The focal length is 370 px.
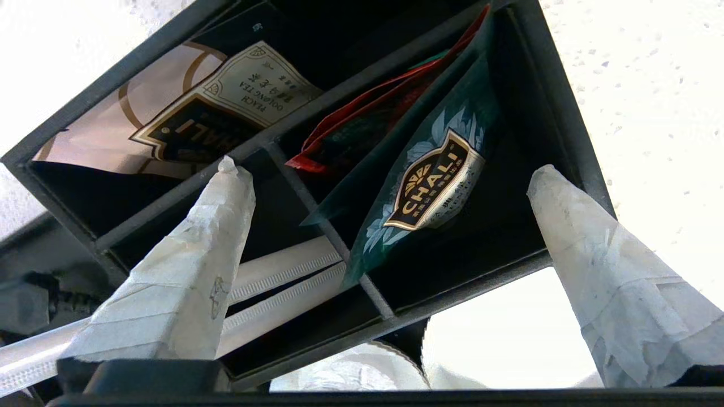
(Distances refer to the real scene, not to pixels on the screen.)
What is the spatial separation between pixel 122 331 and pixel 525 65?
126 mm

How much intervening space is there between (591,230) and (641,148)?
109 millimetres

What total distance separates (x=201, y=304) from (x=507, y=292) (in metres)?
0.15

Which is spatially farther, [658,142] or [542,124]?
[658,142]

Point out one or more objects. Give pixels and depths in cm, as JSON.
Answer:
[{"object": "compartment box", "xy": [557, 121], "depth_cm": 11.5}, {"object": "red packet", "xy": [362, 126], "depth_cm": 12.8}]

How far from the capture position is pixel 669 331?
6.4 centimetres

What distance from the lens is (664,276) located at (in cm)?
7.5

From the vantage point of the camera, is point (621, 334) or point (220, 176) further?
point (220, 176)

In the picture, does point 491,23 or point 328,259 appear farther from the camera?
point 328,259

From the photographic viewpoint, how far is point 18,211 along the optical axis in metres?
0.24

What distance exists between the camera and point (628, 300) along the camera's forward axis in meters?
0.07

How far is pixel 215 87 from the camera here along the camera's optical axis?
0.449 ft

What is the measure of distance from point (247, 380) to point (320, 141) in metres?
0.11

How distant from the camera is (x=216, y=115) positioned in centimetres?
14.8

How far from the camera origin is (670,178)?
165 mm

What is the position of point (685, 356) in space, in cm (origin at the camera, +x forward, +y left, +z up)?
(6.0, -5.4, -2.6)

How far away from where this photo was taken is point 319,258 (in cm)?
18.3

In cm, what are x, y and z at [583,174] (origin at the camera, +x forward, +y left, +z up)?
(11.8, -7.2, 0.9)
